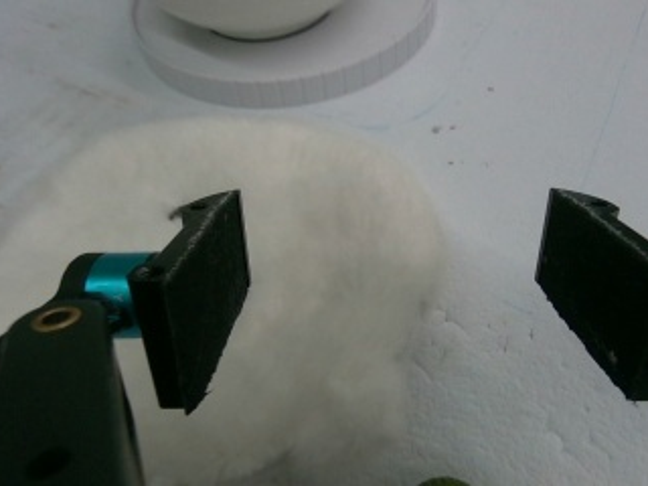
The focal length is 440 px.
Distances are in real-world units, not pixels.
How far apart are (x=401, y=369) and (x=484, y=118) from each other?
0.397 ft

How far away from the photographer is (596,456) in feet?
0.387

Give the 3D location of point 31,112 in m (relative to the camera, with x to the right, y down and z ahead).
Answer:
(-0.144, -0.065, 0.229)

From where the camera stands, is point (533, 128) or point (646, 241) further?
point (533, 128)

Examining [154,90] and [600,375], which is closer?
[600,375]

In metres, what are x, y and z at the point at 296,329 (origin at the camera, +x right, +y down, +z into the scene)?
(-0.009, 0.029, 0.150)

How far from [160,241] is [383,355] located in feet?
0.314

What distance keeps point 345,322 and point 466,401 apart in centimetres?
4.6

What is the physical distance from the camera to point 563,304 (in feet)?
0.314

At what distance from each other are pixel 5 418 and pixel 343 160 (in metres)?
0.152

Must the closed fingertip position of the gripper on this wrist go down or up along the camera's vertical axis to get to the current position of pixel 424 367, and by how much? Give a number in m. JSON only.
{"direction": "down", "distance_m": 0.033}

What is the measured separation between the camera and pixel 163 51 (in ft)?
0.734

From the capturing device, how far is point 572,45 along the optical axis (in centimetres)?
21.4

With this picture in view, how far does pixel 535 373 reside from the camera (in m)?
0.132

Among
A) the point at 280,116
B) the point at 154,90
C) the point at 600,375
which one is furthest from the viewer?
the point at 154,90

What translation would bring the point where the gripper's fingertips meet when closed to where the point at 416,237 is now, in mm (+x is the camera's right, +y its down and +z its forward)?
(17, -8, 52)

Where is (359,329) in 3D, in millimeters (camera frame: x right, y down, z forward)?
(12, 29, 147)

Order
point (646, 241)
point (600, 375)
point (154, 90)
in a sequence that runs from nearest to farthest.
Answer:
1. point (646, 241)
2. point (600, 375)
3. point (154, 90)

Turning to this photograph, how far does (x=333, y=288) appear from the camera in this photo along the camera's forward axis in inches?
6.16

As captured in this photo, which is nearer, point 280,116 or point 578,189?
point 578,189

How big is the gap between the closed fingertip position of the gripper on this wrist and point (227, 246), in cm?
4.1

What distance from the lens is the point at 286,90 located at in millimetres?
205

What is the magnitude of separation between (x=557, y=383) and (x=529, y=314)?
0.023 m

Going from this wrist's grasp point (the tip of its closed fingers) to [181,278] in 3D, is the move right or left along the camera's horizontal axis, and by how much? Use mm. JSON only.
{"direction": "left", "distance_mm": 42}

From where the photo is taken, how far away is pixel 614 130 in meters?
0.181

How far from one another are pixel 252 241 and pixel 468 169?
0.093m

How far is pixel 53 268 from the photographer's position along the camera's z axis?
169 millimetres
